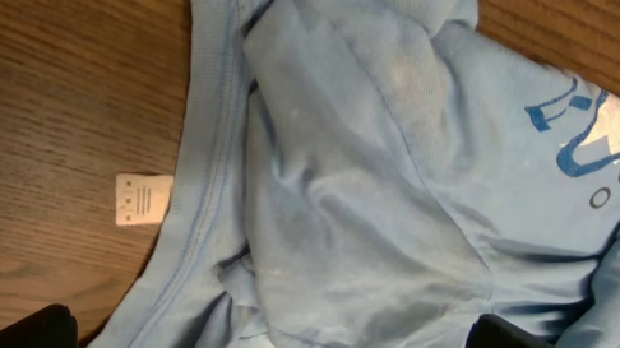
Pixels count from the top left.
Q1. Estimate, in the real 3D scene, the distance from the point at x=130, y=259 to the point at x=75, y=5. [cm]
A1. 11.8 centimeters

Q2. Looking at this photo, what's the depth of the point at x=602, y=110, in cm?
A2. 22.4 centimeters

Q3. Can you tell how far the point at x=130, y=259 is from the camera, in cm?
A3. 19.6 centimeters

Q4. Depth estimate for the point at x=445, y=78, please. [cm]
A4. 17.2 centimeters

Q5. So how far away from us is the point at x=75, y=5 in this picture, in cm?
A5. 13.3 centimeters

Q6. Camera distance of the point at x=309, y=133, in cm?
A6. 16.4 centimeters

